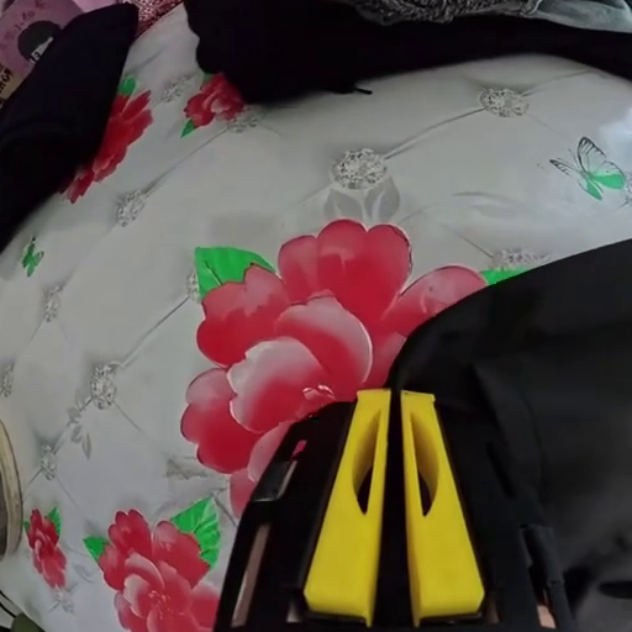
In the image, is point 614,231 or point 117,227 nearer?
point 614,231

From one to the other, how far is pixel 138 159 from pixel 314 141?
188 mm

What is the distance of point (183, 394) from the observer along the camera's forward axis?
24.0 cm

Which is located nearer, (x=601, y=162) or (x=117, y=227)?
(x=601, y=162)

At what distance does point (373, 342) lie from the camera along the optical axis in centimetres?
20.5

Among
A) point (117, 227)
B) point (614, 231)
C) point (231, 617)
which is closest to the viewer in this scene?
point (231, 617)

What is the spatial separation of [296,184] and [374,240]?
76 millimetres

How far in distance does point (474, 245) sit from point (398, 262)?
0.163ft

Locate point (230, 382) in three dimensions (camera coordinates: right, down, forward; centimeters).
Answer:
(-5.8, 4.2, 23.0)

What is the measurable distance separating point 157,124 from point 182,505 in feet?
1.17

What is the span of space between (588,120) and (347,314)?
24.9cm

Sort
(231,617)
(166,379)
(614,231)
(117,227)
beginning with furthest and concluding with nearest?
(117,227)
(166,379)
(614,231)
(231,617)

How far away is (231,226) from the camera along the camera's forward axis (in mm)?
259

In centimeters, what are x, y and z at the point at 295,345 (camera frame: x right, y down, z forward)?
(-1.3, 1.8, 22.0)

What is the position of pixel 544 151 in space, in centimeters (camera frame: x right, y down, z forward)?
(15.5, -13.0, 20.5)

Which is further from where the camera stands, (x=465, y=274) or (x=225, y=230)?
(x=225, y=230)

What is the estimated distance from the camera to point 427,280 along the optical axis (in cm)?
20.4

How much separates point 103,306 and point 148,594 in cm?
24.5

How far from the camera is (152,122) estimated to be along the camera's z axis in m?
0.33

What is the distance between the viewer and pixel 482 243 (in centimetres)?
20.0

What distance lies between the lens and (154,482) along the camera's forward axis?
23.5 cm

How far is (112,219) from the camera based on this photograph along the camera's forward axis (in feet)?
1.02

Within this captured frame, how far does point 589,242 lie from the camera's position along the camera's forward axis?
0.18 meters
